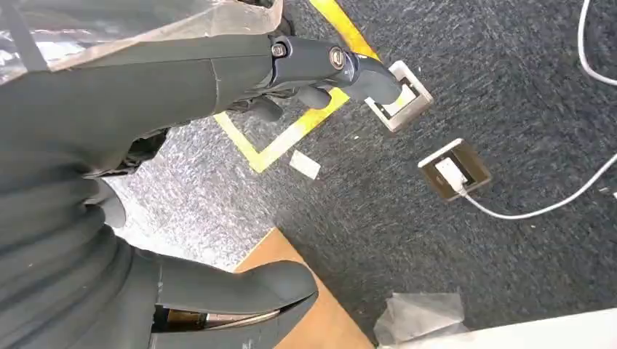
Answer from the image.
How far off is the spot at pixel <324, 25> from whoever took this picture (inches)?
26.5 in from the camera.
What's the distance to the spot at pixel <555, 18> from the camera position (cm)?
51.2 cm, roughly.
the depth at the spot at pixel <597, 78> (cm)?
I'd say 51.8 cm.
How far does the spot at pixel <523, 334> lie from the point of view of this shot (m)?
Around 0.763 m.
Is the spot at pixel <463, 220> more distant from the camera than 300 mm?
yep
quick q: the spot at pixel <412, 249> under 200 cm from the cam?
yep
